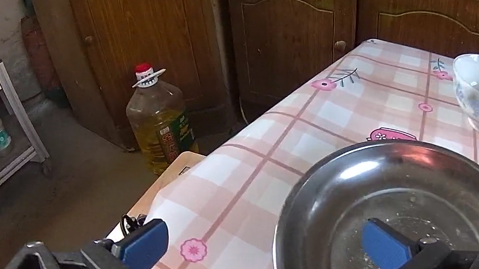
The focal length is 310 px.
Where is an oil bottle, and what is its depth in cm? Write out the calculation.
Position in the image: (160, 121)
Edge pixels: (131, 127), (184, 105)
Size in the image = √((184 − 131)² + (127 − 105)²) = 57 px
Physical size ≈ 16.6 cm
Depth = focal length × physical size ÷ size in the image = 310 × 16.6 ÷ 57 = 90.3 cm
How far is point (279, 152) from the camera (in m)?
0.294
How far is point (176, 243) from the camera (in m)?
0.217
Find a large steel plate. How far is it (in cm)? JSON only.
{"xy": [413, 199], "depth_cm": 24.9}
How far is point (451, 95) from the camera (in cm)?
37.0
